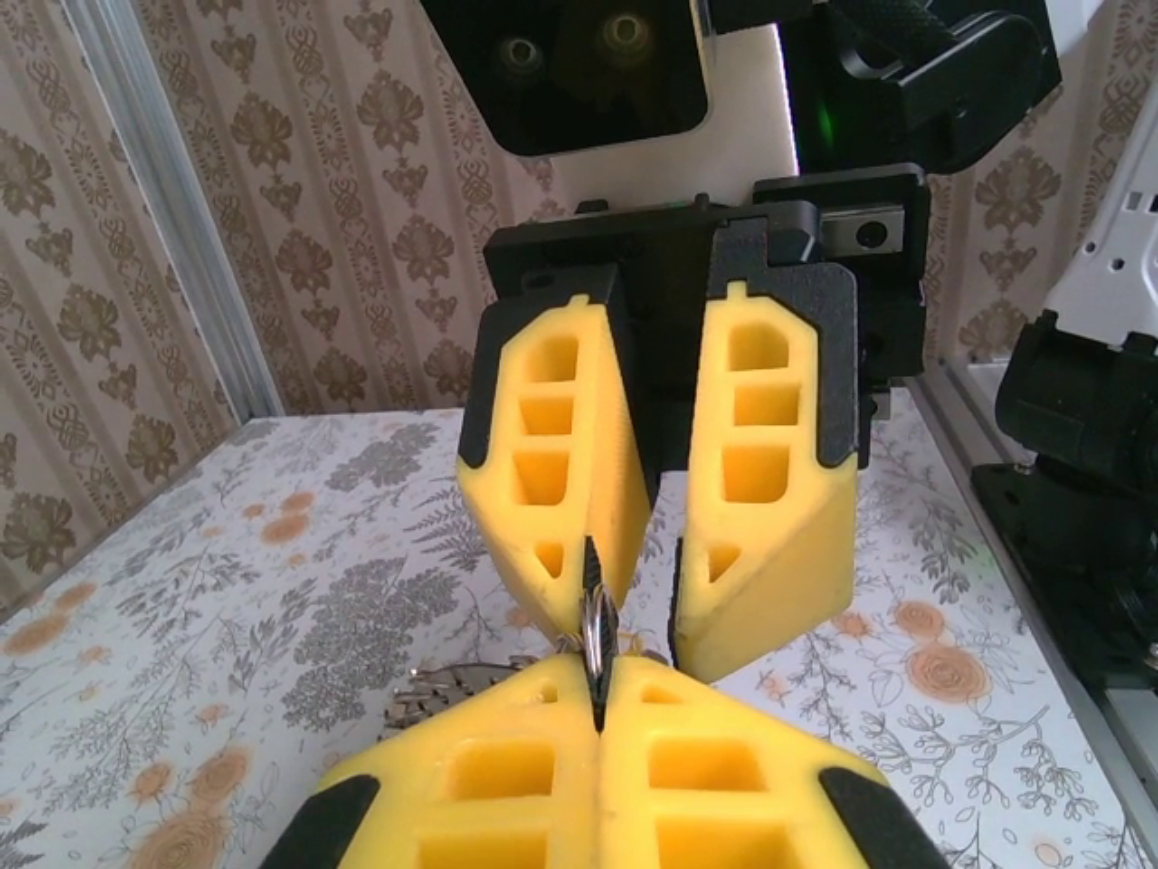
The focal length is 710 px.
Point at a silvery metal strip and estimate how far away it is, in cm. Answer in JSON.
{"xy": [243, 361], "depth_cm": 82.2}
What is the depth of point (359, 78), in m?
0.66
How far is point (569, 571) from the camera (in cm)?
11.0
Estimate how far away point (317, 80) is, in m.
0.67
